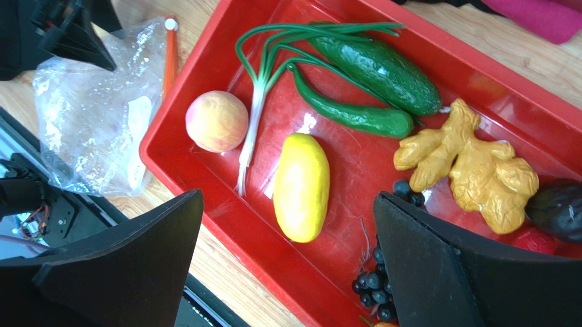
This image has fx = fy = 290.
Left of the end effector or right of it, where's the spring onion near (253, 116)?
Left

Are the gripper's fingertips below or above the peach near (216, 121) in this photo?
Below

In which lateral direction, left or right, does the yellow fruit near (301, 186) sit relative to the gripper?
Right

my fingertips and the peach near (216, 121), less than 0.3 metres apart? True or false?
True

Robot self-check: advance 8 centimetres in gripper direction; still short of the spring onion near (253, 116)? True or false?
True

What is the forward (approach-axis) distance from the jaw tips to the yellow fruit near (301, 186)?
Roughly 9.6 centimetres

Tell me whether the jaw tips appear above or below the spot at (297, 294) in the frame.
Above

